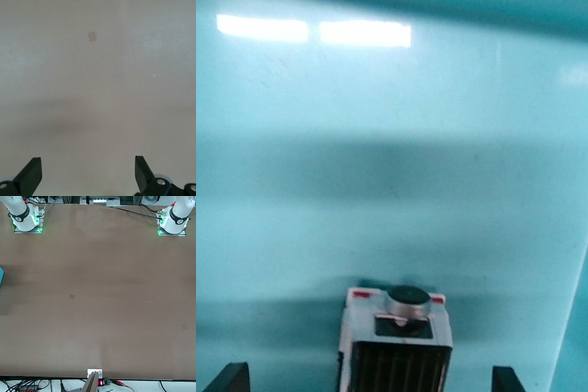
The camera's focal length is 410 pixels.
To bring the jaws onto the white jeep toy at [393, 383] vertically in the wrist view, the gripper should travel 0.012 m down.
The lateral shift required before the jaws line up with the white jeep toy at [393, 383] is 0.008 m right.
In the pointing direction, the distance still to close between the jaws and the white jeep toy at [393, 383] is 0.017 m.
